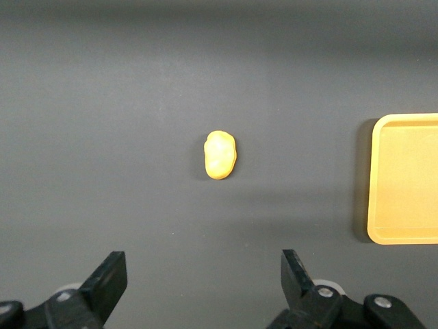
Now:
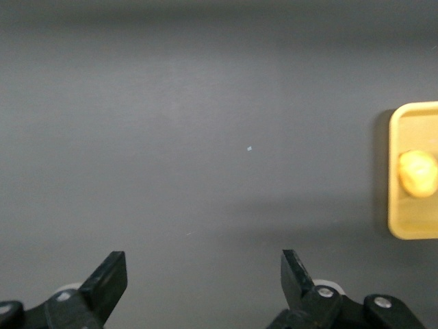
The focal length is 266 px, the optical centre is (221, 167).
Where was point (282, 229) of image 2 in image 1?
[264, 231]
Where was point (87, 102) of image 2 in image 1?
[72, 99]
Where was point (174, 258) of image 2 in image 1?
[158, 257]
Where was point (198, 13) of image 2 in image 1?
[188, 13]
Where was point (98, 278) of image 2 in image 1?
on the gripper
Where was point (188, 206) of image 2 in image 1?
[173, 207]
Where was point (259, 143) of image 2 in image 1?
[244, 147]
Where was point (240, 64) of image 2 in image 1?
[229, 67]
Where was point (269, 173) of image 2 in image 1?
[254, 177]
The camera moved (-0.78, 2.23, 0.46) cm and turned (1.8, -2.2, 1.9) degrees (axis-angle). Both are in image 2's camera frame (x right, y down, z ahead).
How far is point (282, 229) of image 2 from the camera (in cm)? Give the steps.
Match in image 1: (264, 231)
Lens distortion: small
Corrected for the turn = (264, 231) rotated by (-1.8, 2.2, -1.9) degrees = (277, 239)
Shift in y = 239 - 229 = 10 px
Pixels from centre = 239 - 167 = 72 px
Depth = (focal length · move down - pixels from centre · move ahead) / shift = (266 · 2.23 - 72 · 0.46) / 10 = (593.18 - 33.12) / 10 = 560.06 / 10 = 56.0 cm
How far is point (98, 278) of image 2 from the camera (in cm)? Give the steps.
Match in image 1: it moves with the camera, so can't triangulate
Depth by eye ≈ 12.0 cm
